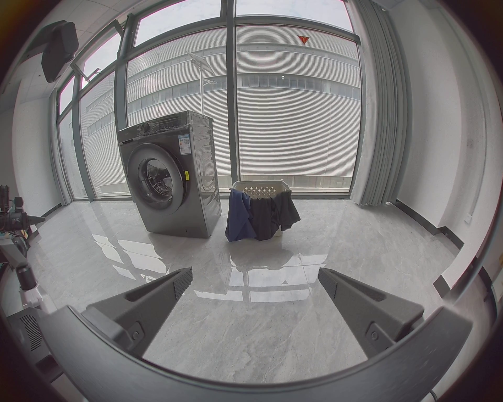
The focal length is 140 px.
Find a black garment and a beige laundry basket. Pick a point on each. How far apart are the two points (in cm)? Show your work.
Black garment: at (285, 208), depth ≈ 80.5 cm
Beige laundry basket: at (257, 189), depth ≈ 105.1 cm
Offset across the image ≈ 21.0 cm
Depth offset = 105.1 - 80.5 = 24.6 cm
Total distance = √(offset across the image² + depth offset²) = √(21.0² + 24.6²) = 32.3 cm
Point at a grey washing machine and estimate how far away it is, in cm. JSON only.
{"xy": [168, 152], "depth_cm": 64.6}
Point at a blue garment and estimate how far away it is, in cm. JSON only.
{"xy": [238, 229], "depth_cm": 81.9}
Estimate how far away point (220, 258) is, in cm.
79.4
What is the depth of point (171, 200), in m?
0.793
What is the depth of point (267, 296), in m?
0.569
